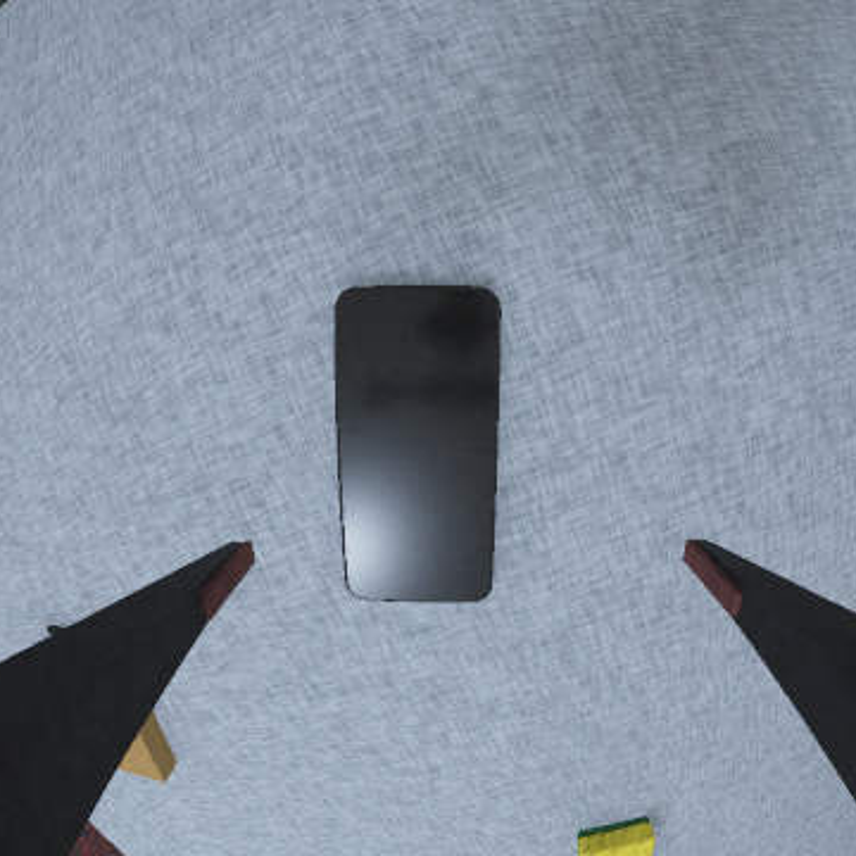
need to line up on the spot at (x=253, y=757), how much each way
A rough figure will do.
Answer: Just 0.14 meters to the left and 0.22 meters down.
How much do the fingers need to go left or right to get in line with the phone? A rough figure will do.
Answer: 0.02 meters to the left.
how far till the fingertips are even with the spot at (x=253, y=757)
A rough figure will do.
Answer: 0.11 meters ahead.
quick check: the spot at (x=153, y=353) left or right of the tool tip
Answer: For the spot at (x=153, y=353), it's left.
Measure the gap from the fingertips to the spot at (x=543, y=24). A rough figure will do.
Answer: About 0.24 meters from the spot at (x=543, y=24).
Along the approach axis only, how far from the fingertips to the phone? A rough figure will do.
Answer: 0.11 meters or so.
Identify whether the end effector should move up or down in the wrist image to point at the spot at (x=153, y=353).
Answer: Looks like up.
